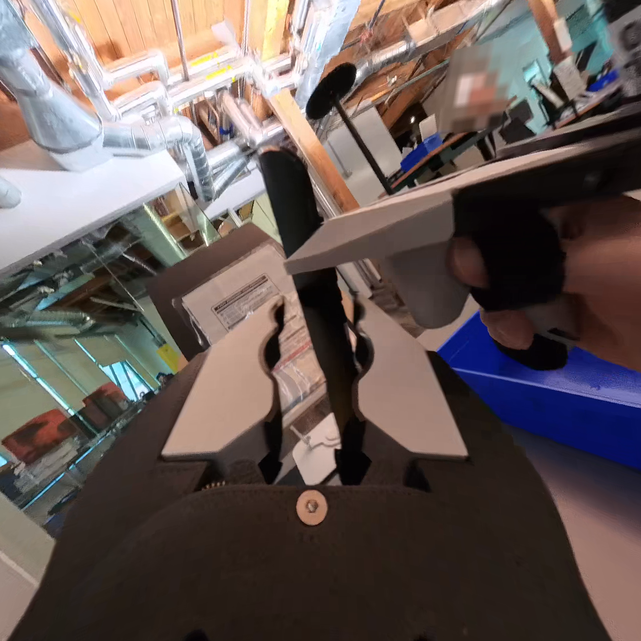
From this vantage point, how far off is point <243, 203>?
398.1 cm.
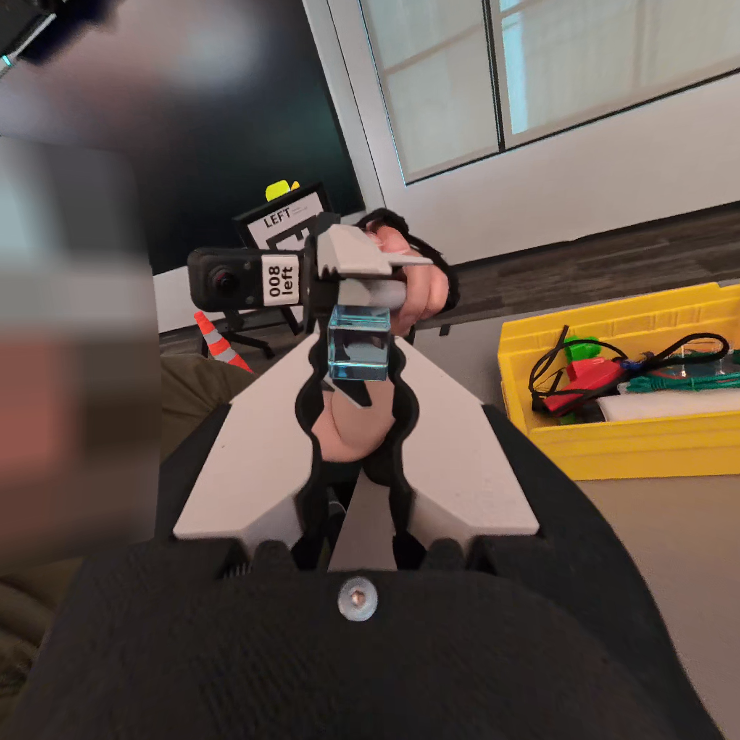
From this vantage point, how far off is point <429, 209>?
266.2 cm.
